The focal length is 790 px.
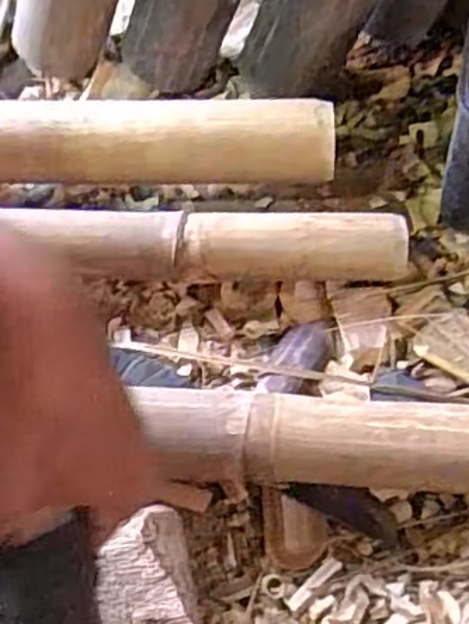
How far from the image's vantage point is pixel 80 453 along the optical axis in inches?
11.12

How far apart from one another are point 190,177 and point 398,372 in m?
0.20

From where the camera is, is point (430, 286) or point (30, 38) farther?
point (30, 38)

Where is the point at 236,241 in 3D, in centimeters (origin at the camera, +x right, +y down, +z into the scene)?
(0.2, -4.5, 53.3)

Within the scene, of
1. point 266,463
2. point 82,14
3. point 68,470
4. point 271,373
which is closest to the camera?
point 68,470

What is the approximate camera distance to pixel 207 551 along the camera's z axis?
490 millimetres

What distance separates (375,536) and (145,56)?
386mm

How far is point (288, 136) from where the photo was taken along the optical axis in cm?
54.9

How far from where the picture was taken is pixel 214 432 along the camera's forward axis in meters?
0.46

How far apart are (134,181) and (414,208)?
20.8 cm

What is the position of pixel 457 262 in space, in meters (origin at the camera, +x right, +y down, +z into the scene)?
(0.161, -0.034, 0.575)

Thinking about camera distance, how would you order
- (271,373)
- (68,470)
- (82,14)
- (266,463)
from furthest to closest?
1. (82,14)
2. (271,373)
3. (266,463)
4. (68,470)

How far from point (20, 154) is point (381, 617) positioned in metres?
0.39

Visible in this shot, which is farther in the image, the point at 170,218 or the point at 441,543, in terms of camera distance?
the point at 170,218

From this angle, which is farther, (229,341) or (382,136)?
(382,136)

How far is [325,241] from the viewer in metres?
0.53

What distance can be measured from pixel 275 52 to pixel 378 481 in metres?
0.32

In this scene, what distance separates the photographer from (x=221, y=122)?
0.56 metres

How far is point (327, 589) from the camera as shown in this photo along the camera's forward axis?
1.558 ft

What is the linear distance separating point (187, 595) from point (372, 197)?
0.33m

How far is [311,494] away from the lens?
0.49 m

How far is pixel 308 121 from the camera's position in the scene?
549mm

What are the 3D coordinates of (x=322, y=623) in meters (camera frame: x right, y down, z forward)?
(0.054, 0.190, 0.466)
